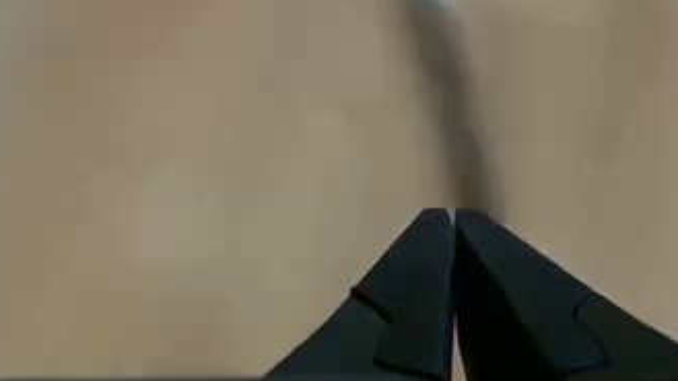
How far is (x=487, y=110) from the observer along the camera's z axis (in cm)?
22.3

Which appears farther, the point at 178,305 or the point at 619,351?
the point at 178,305

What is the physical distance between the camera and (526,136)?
22.3cm

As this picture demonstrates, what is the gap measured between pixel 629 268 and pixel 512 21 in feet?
0.307

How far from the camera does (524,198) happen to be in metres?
0.221

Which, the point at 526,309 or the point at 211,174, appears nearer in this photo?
the point at 526,309

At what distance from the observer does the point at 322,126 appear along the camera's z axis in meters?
0.217

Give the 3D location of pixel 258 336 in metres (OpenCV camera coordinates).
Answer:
(-0.023, 0.043, 0.209)

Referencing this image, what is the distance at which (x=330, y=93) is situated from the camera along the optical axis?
0.218 m

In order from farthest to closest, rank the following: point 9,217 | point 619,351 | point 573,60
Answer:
1. point 573,60
2. point 9,217
3. point 619,351

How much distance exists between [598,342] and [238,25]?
178 millimetres

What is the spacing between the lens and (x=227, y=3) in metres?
0.218

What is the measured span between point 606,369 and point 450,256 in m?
0.031

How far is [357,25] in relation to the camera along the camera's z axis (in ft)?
0.727

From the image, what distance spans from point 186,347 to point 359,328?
149mm

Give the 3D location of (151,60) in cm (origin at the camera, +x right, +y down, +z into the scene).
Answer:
(-5.8, -4.1, 21.4)

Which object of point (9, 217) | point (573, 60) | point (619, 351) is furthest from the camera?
point (573, 60)

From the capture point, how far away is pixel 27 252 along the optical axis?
20.5 cm

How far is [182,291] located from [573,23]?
15.9cm

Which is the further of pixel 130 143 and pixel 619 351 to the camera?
pixel 130 143

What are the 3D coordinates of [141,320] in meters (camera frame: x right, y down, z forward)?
(-0.057, 0.037, 0.206)

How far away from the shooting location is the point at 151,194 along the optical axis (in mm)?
210
